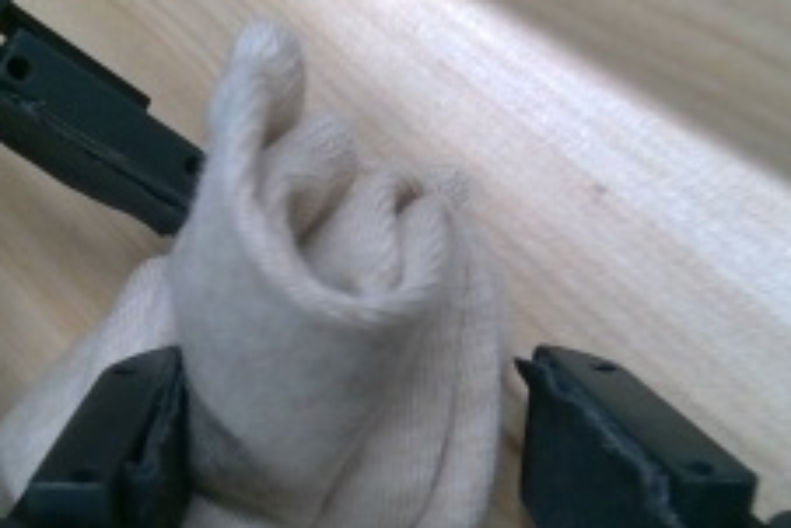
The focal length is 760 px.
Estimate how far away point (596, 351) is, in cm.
11.0
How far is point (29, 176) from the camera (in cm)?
15.0
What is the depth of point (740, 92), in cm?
11.2
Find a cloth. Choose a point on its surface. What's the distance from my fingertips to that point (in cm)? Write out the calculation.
Where the fingertips would meet: pixel (352, 411), depth ~ 11.2 cm
Cloth: pixel (334, 389), depth ~ 7.5 cm
Ahead = object depth - fingertip depth = 7.5 - 11.2 = -3.7 cm
Right of the fingertips ~ -0.5 cm
Down from the fingertips ~ -0.5 cm
Total distance = sqrt(ahead**2 + right**2 + down**2) = sqrt((-3.7)**2 + (-0.5)**2 + (-0.5)**2) = 3.8 cm
